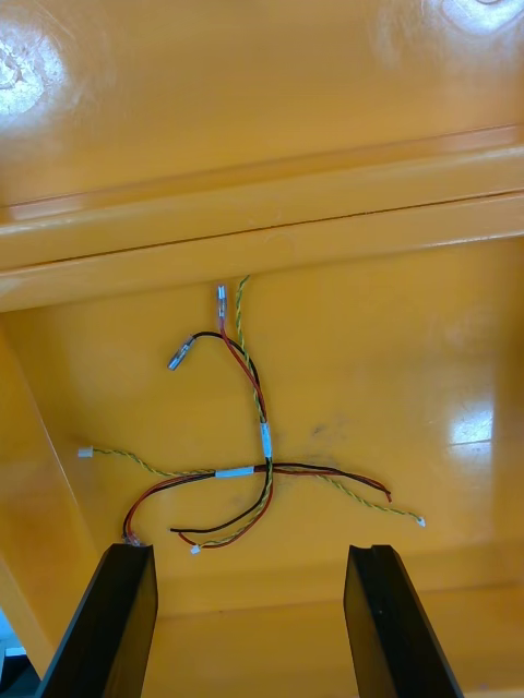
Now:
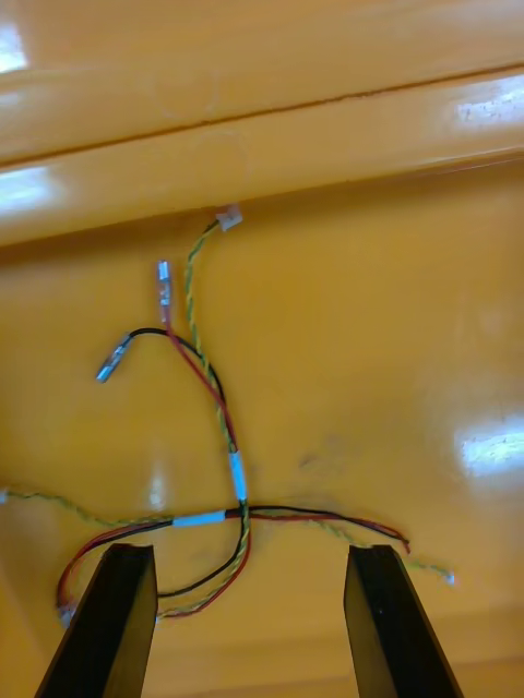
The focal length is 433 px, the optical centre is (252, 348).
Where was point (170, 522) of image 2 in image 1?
[213, 474]
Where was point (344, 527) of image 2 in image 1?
[342, 480]
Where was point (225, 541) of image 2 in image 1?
[253, 489]
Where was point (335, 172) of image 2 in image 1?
[348, 256]
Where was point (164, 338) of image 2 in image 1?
[218, 339]
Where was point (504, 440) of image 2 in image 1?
[463, 418]
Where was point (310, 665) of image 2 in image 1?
[312, 589]
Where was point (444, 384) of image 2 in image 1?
[419, 376]
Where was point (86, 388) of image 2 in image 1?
[159, 373]
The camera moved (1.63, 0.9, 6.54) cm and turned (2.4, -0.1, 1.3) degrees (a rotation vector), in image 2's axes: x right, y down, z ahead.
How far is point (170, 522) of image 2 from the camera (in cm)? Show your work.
Match in image 1: (213, 474)
Lens distortion: small
Corrected for the turn = (213, 474) rotated by (-2.4, 0.1, -1.3) degrees = (216, 495)
Parallax in x = 216 − 170 = 46 px
Pixels from centre = 216 − 252 = -36 px
Depth = (focal length × move right − pixels from centre × move ahead) / parallax = (433 × 1.63 − (-36) × 6.54) / 46 = (705.79 − (-235.44)) / 46 = 941.23 / 46 = 20.5 cm
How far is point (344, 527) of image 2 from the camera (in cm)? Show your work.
Match in image 1: (342, 480)
Lens distortion: small
Corrected for the turn = (342, 480) rotated by (-2.4, 0.1, -1.3) degrees = (347, 498)
Parallax in y = 498 − 527 = -29 px
Pixels from centre = 498 − 348 = 150 px
Depth = (focal length × move down − pixels from centre × move ahead) / parallax = (433 × 0.9 − 150 × 6.54) / (-29) = (389.7 − 981) / (-29) = -591.3 / (-29) = 20.4 cm
